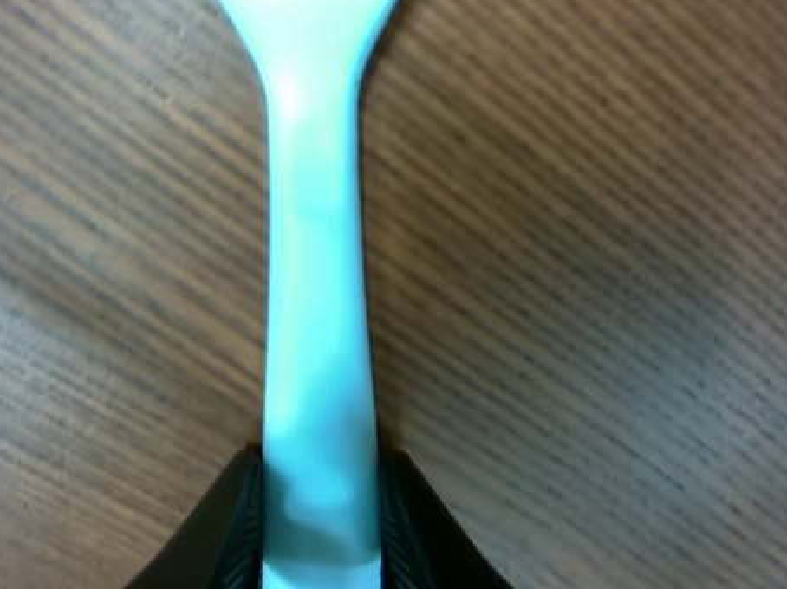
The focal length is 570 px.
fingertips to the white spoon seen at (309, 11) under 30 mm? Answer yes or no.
no

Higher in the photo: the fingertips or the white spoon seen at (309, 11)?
the white spoon seen at (309, 11)

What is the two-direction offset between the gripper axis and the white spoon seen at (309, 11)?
left 1 mm, up 71 mm

